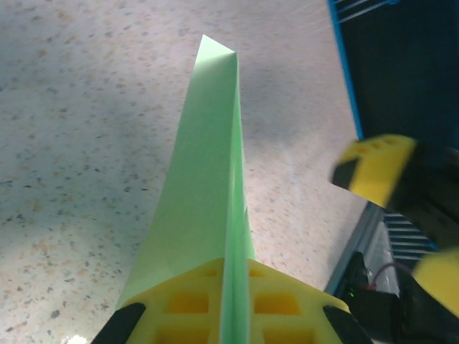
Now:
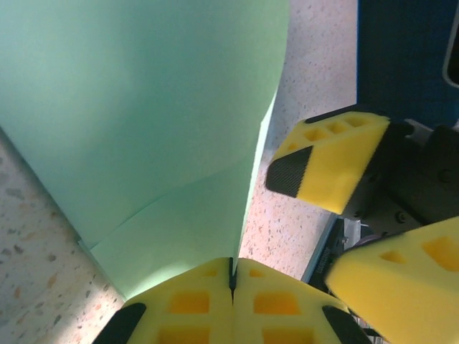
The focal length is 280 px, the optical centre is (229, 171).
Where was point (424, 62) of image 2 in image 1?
[415, 103]
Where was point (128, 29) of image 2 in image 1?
[160, 160]
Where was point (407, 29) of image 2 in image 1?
[392, 78]
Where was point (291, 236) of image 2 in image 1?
[297, 268]
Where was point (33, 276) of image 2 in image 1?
[125, 284]
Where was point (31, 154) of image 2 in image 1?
[123, 227]
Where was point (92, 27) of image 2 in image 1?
[145, 165]
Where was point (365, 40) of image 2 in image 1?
[359, 91]
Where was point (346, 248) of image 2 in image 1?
[370, 279]
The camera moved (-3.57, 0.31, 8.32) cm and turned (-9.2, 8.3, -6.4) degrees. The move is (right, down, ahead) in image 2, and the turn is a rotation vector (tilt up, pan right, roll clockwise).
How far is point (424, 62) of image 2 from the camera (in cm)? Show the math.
Match in image 1: (415, 103)
Lens distortion: small
Corrected for the turn = (415, 103) rotated by (9.2, -8.3, 6.4) degrees = (376, 80)
Disparity in x = 376 - 424 = -48 px
Pixels from centre = 376 - 229 = 147 px
Depth = (focal length * move right - pixels from centre * move ahead) / disparity = (280 * (-3.57) - 147 * 8.32) / (-48) = (-999.6 - 1223.04) / (-48) = -2222.64 / (-48) = 46.3 cm
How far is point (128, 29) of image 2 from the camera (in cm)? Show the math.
Match in image 1: (160, 160)
Lens distortion: small
Corrected for the turn = (160, 160) rotated by (9.2, -8.3, 6.4) degrees = (117, 102)
Disparity in y = 102 - 29 = 73 px
Pixels from centre = 102 - 171 = -69 px
Depth = (focal length * move down - pixels from centre * move ahead) / disparity = (280 * 0.31 - (-69) * 8.32) / 73 = (86.8 - (-574.08)) / 73 = 660.88 / 73 = 9.1 cm
